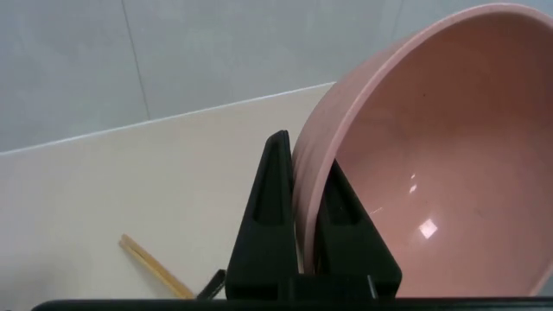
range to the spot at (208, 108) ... 66.5 centimetres.
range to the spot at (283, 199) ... 8.1 centimetres.
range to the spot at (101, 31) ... 46.4 centimetres.
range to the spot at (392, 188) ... 15.5 centimetres.
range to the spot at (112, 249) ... 36.4 centimetres.
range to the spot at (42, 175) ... 45.6 centimetres.
